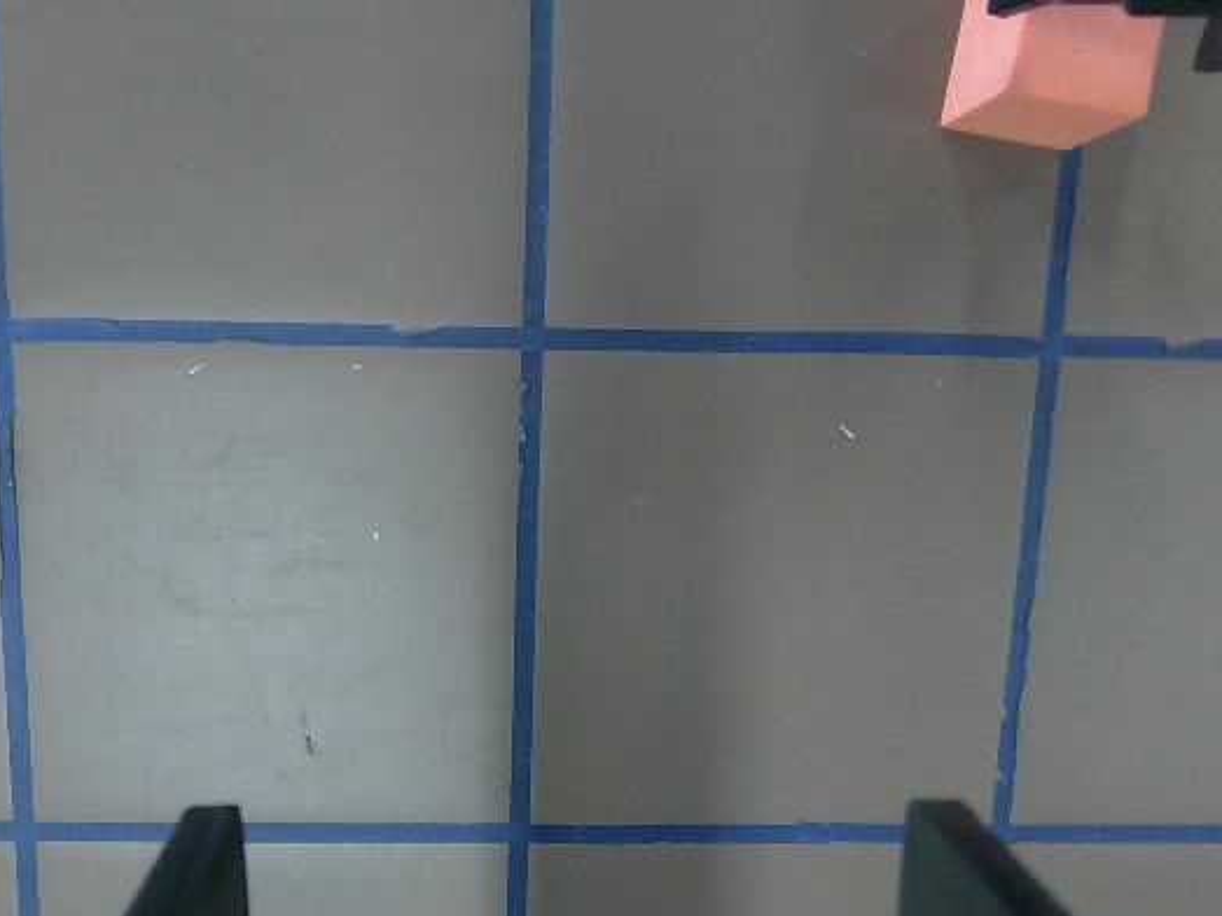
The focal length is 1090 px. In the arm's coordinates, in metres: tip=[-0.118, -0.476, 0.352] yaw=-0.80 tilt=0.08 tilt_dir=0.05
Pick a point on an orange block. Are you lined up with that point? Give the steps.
Orange block: pixel (1059, 75)
Where the gripper would land: (497, 528)
Error right in the picture ≈ 0.221 m
Error up in the picture ≈ 0.184 m
Picture right, in the arm's axes = (cos(yaw), sin(yaw)) = (cos(-0.80), sin(-0.80)) = (0.697, -0.717)
Picture up, in the arm's axes = (-sin(yaw), cos(yaw)) = (0.717, 0.697)
Move = error right × picture right + error up × picture up = 0.221 × (0.697, -0.717) + 0.184 × (0.717, 0.697) = (0.286, -0.030) m
New position = tip + move = (-0.118, -0.476) + (0.286, -0.030) = (0.168, -0.506) m
Distance to move = √(0.286² + (-0.030)²) = 0.288 m
Lined up (within 0.02 m)? 0.288 ≥ 0.02, so no
